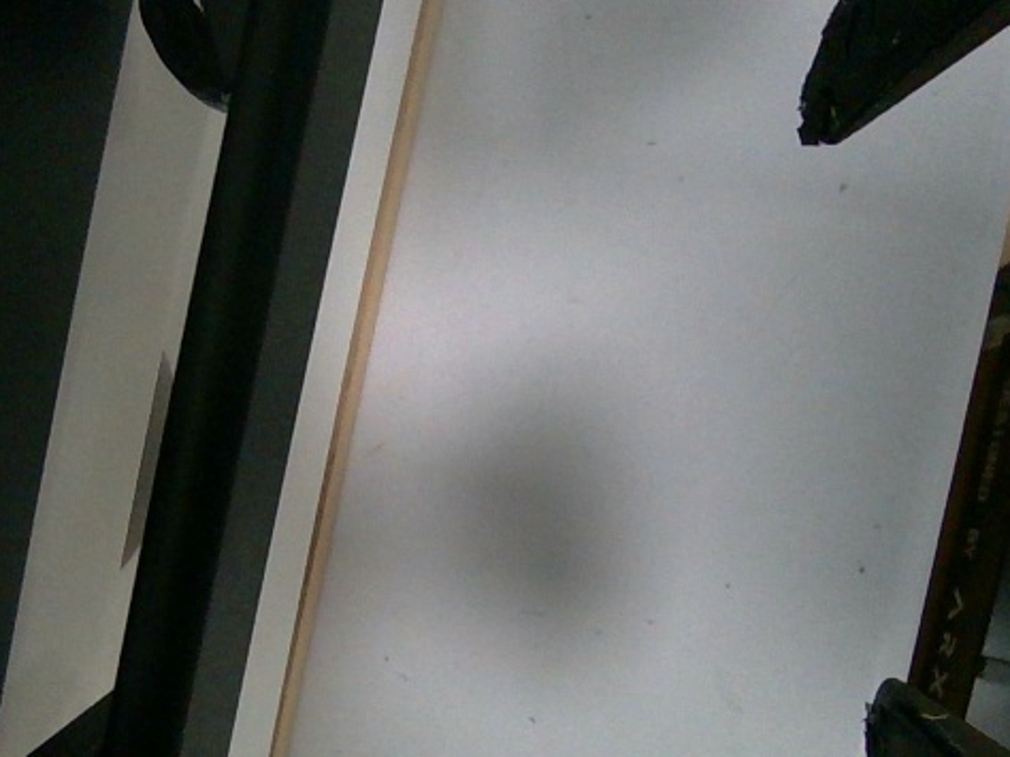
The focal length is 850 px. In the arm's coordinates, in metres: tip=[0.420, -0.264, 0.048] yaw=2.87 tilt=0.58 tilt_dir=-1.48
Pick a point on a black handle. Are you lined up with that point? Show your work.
Black handle: pixel (250, 438)
Going straight down, the gripper lands at: (570, 579)
Gap right in the image ≈ -0.016 m
Gap up in the image ≈ 0.025 m
Image right, in the arm's axes = (cos(yaw), sin(yaw)) = (cos(2.87), sin(2.87)) = (-0.963, 0.268)
Image up, in the arm's axes = (-sin(yaw), cos(yaw)) = (-0.268, -0.963)
Move = gap right · image right + gap up · image up = -0.016 · (-0.963, 0.268) + 0.025 · (-0.268, -0.963) = (0.009, -0.028) m
New position = tip + move = (0.420, -0.264) + (0.009, -0.028) = (0.429, -0.292) m
Length of the move = √(0.009² + (-0.028)²) = 0.029 m
Lined up (within 0.02 m)? 0.029 ≥ 0.02, so no
